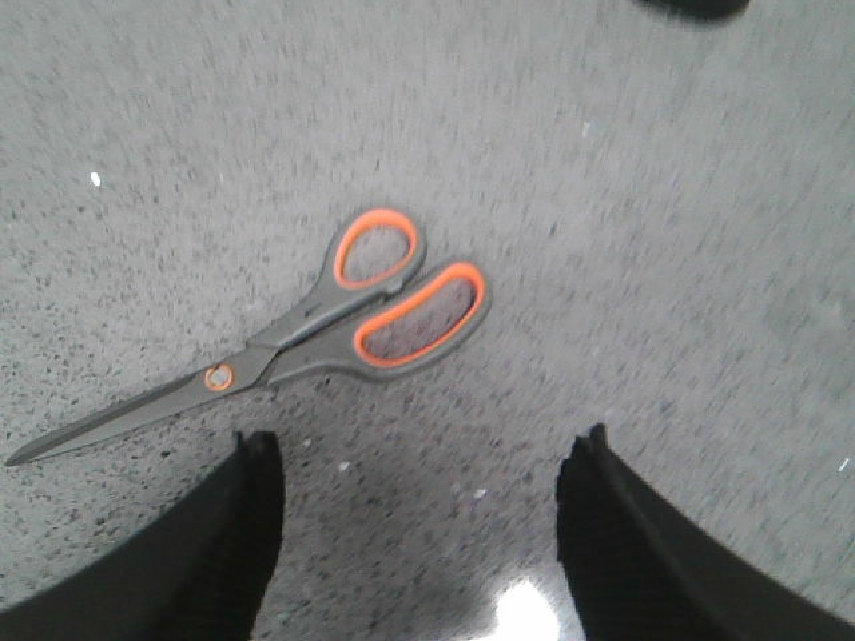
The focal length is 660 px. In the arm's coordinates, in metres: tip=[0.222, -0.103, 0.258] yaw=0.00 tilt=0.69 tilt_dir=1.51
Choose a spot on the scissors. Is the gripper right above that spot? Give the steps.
Scissors: at (322, 337)
Spot straight below the gripper: (392, 501)
Offset right in the image ≈ -0.032 m
Offset up in the image ≈ 0.064 m
Image right, in the arm's axes = (cos(yaw), sin(yaw)) = (cos(0.00), sin(0.00)) = (1.000, 0.000)
Image up, in the arm's axes = (-sin(yaw), cos(yaw)) = (0.000, 1.000)
Move = offset right × image right + offset up × image up = -0.032 × (1.000, 0.000) + 0.064 × (0.000, 1.000) = (-0.032, 0.064) m
New position = tip + move = (0.222, -0.103) + (-0.032, 0.064) = (0.190, -0.039) m
Length of the move = √((-0.032)² + 0.064²) = 0.072 m
Lined up (within 0.02 m)? 0.072 ≥ 0.02, so no
